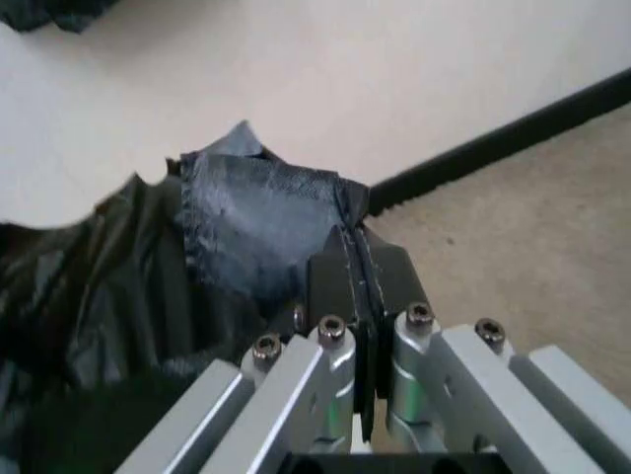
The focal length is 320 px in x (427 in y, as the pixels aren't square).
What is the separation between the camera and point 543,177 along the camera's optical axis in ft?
1.79

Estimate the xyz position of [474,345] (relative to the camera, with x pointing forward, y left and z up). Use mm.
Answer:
(74, -38, -18)

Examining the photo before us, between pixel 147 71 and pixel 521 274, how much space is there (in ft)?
1.91

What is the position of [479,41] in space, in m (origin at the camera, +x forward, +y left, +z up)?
(0.503, -0.265, 0.233)

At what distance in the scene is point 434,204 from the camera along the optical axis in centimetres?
59.0

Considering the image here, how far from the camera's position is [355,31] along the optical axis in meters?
0.47

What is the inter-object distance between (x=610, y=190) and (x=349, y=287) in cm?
59.8

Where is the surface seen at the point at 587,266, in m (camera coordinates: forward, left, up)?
(0.436, -0.377, -0.027)

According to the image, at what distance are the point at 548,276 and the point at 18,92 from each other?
2.530 feet

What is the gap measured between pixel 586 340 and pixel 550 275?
0.263 ft

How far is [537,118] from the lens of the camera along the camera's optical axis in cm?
57.6

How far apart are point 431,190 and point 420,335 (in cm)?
56.9

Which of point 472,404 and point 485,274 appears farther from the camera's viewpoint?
point 485,274

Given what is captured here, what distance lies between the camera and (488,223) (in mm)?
528

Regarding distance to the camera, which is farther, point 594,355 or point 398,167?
point 398,167

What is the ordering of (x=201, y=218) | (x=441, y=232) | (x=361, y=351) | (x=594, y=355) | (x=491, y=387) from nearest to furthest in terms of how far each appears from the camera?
1. (x=491, y=387)
2. (x=361, y=351)
3. (x=201, y=218)
4. (x=594, y=355)
5. (x=441, y=232)

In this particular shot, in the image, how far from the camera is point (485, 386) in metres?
0.06

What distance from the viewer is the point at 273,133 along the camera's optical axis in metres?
0.53

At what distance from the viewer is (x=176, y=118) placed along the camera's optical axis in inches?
19.69

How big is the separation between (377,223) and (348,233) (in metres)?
0.49

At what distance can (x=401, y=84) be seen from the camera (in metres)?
0.52

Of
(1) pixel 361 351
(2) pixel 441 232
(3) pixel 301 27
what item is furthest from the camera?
(2) pixel 441 232

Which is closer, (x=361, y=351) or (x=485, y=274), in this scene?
(x=361, y=351)
